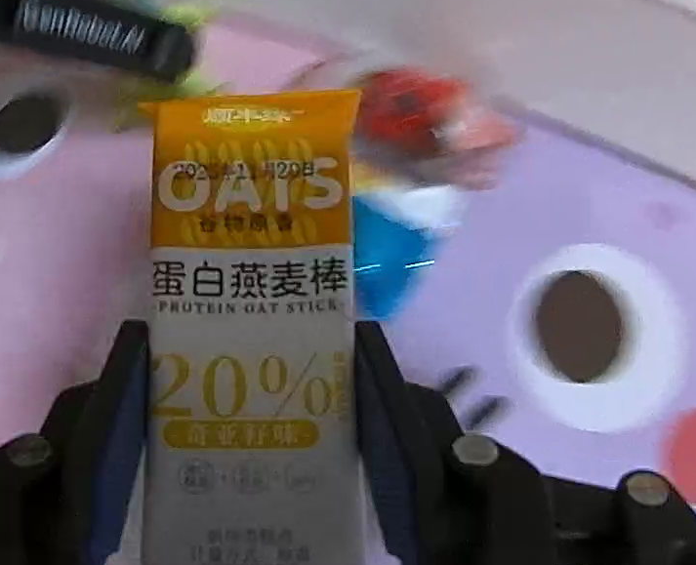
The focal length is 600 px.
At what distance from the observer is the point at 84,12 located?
0.421 feet

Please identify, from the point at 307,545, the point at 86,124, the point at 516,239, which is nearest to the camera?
the point at 307,545

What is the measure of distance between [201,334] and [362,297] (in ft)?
0.28

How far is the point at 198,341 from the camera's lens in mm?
110

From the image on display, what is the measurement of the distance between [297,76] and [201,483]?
0.610ft

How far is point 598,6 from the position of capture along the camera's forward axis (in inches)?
6.38

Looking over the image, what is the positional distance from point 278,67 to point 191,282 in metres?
0.16

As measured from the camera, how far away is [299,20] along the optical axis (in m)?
0.23

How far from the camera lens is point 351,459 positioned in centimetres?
10.7

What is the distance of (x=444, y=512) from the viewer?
2.95 inches

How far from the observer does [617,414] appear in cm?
18.2

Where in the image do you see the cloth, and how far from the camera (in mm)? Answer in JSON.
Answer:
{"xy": [14, 291], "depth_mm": 203}

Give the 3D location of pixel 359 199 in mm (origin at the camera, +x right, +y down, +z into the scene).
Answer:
(4, -26, 187)

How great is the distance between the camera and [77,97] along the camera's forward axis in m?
0.24

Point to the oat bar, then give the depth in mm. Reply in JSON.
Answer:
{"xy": [255, 320], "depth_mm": 113}

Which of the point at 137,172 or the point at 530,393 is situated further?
the point at 137,172

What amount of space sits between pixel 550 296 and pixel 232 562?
0.466 feet

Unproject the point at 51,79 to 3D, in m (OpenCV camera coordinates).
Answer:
(-0.141, -0.095, 0.247)

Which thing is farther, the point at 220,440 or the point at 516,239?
the point at 516,239
